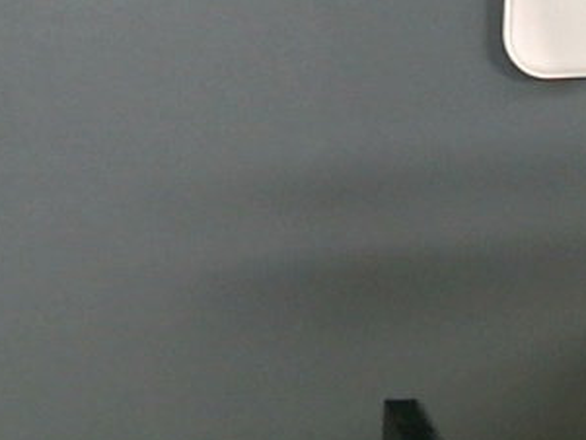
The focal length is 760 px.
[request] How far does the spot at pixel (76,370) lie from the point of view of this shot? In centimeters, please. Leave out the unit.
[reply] 60.5
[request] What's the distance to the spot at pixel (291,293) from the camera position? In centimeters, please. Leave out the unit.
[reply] 60.5
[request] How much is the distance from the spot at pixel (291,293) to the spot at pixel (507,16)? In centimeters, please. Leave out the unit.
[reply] 26.3
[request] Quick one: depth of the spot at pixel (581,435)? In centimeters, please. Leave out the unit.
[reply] 67.0
